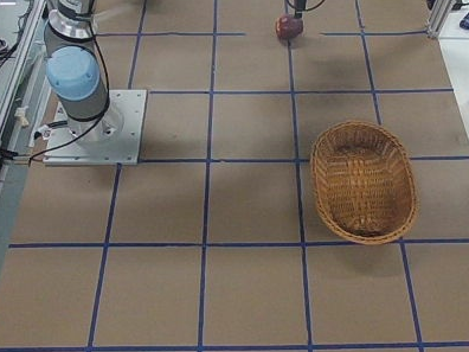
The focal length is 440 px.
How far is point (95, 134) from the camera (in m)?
1.170
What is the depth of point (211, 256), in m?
1.046
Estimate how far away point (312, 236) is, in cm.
107.0
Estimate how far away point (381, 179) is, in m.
1.124
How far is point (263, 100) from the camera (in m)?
1.283
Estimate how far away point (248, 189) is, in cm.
113.8
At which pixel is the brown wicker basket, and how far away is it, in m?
(365, 181), 1.119 m
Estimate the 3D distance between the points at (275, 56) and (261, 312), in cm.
79.1
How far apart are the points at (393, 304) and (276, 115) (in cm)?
59.2
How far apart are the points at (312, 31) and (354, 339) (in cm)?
95.2
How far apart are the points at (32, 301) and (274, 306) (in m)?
0.550
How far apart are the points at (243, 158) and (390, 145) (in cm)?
38.6
